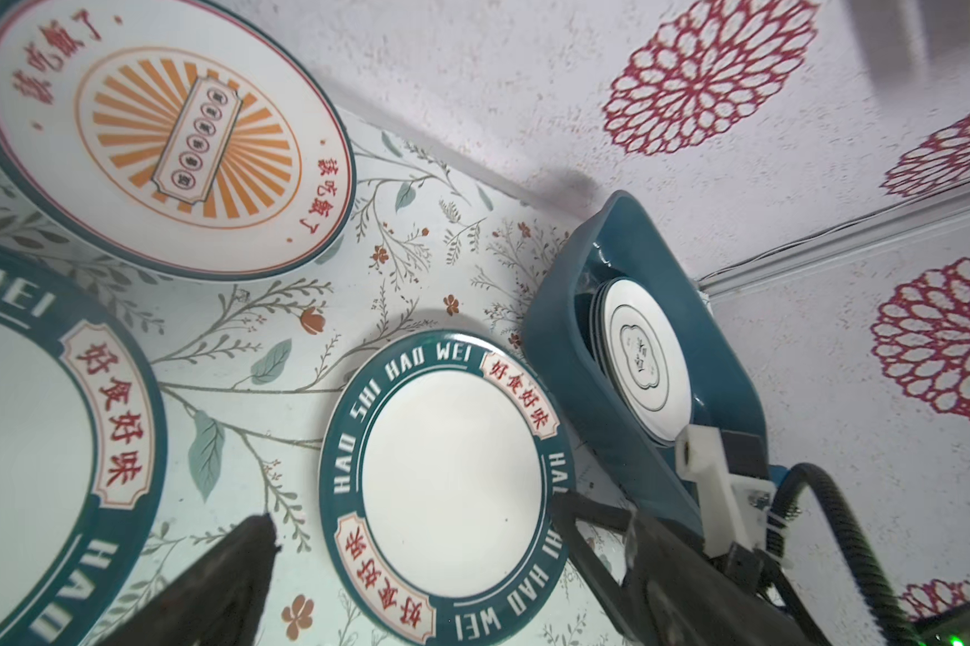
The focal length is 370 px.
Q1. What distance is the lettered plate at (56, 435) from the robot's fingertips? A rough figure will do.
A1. That's about 180 mm.

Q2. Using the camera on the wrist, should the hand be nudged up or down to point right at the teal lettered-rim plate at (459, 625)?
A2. Needs to go down.

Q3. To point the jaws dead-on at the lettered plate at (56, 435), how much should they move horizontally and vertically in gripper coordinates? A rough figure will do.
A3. The in-plane displacement from the gripper axis to the lettered plate at (56, 435) amounts to 167 mm left and 24 mm down.

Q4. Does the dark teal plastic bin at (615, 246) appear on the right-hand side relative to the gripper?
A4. Yes.

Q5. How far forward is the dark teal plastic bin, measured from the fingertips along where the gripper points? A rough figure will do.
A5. 385 mm.

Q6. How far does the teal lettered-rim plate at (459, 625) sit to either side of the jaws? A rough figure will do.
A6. For the teal lettered-rim plate at (459, 625): 8 mm right.

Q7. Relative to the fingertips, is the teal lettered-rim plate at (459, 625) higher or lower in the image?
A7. In the image, the teal lettered-rim plate at (459, 625) appears lower than the fingertips.

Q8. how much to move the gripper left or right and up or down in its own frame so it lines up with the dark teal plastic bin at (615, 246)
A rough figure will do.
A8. The alignment correction needed for the dark teal plastic bin at (615, 246) in the gripper frame is 211 mm right and 37 mm down.

